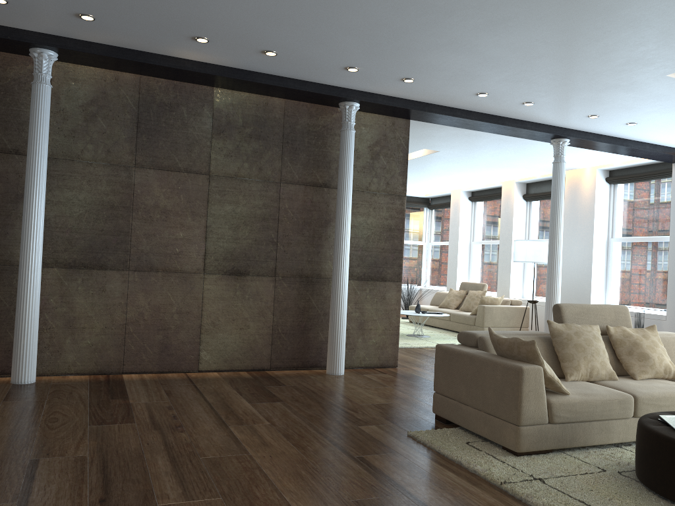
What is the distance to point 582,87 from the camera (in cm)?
566

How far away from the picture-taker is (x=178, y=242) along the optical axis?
582cm

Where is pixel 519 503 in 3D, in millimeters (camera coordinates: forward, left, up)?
(2983, -930, -1276)

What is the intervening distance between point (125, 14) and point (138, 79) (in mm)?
1238

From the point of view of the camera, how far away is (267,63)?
5.43 m

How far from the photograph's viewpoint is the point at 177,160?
5815mm

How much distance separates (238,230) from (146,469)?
3.21m

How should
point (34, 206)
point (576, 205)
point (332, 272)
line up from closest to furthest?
point (34, 206)
point (332, 272)
point (576, 205)

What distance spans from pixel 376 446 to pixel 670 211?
6.85m

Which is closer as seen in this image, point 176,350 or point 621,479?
point 621,479

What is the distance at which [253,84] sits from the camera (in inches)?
227

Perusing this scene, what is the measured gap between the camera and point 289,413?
4507 millimetres

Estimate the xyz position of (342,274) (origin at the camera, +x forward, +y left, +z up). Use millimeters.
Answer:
(6184, -52, -227)

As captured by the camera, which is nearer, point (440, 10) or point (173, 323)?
point (440, 10)

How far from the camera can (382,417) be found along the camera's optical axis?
14.9 feet

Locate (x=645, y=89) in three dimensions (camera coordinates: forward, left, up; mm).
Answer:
(5616, -2960, 1567)

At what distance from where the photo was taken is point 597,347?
177 inches

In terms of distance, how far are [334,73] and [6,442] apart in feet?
13.3

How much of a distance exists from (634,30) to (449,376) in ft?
9.48

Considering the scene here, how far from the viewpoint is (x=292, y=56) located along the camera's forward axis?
5222 millimetres

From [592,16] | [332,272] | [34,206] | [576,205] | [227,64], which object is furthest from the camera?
[576,205]

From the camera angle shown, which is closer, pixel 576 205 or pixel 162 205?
pixel 162 205

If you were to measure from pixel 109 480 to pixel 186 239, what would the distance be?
316 cm
